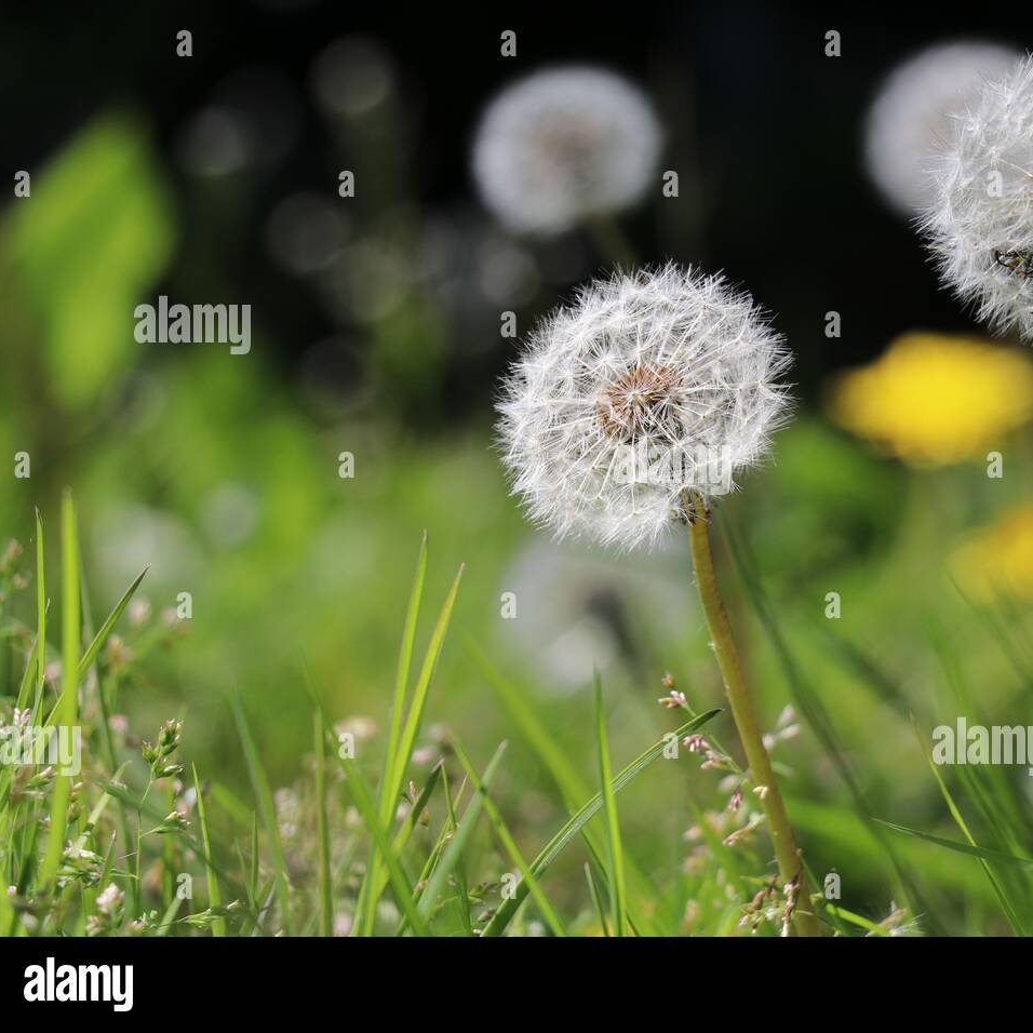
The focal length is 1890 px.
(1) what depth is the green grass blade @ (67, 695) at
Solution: The z-distance from the camera to the green grass blade @ (67, 695) is 282 mm.
